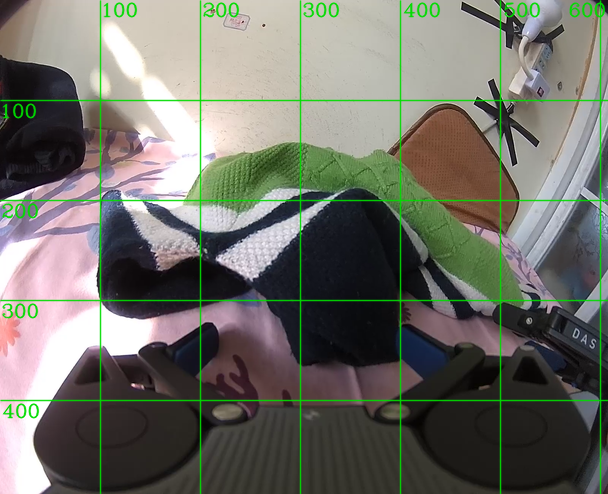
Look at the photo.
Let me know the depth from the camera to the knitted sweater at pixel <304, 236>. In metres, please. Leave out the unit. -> 0.127
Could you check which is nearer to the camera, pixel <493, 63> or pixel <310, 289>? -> pixel <310, 289>
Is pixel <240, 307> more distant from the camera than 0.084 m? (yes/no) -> yes
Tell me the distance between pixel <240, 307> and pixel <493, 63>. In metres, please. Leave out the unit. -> 0.565
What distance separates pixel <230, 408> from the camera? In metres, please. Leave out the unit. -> 0.063
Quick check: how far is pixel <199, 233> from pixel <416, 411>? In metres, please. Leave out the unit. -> 0.128
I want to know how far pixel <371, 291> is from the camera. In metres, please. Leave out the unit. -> 0.140
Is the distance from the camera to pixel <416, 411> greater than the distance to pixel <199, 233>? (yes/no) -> no
